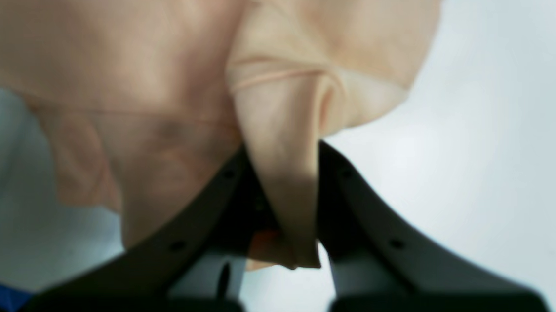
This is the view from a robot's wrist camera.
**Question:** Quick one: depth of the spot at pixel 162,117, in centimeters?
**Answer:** It's about 13.4 centimeters away.

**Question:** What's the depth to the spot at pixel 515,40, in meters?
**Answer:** Roughly 0.183 meters.

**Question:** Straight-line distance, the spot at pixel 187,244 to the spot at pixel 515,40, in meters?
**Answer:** About 0.247 meters, straight-line.

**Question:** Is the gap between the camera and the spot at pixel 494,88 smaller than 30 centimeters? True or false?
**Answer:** true

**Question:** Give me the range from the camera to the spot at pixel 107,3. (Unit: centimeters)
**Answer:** Looks like 12.3 centimeters.

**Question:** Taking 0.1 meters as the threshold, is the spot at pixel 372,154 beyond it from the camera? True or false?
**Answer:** true

